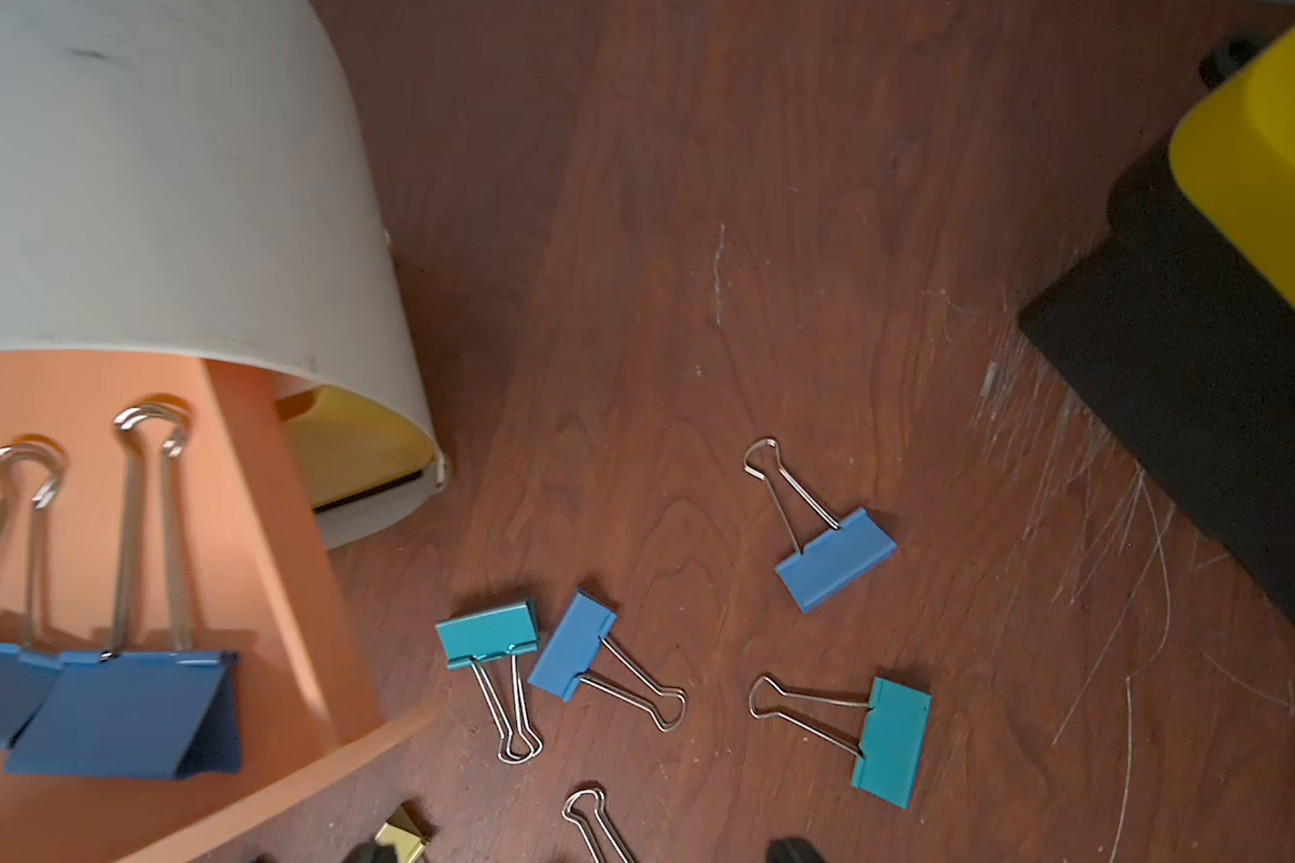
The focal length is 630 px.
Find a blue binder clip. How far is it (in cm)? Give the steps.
Position in the image: (139, 713)
Opposite edges: (123, 777), (137, 406)
Span in the image = √((137 − 123)² + (777 − 406)²) = 371 px
True span ≈ 9.3 cm
Distance from the camera = focal length × true span / span in the image = 630 × 9.3 / 371 = 15.8 cm
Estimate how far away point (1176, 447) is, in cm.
26.2
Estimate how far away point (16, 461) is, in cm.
18.4
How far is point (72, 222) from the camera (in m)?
0.137
